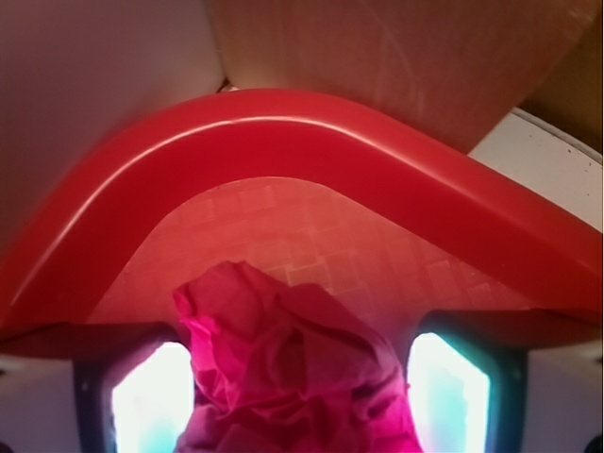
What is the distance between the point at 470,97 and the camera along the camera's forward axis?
6.6 cm

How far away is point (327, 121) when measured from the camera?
7.8 centimetres

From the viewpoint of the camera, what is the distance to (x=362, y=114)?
0.257ft

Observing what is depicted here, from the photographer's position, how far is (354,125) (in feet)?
0.253

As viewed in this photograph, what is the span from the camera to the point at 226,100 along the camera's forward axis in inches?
3.19

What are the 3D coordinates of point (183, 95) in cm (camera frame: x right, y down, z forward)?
(-3.3, -4.4, 9.9)

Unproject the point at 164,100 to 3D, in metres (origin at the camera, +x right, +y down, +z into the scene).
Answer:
(-0.037, -0.040, 0.093)

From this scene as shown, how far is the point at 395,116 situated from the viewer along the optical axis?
0.269 feet

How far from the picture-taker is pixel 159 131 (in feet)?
0.258

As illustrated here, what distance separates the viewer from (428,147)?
0.244 feet

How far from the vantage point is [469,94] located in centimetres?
6.5
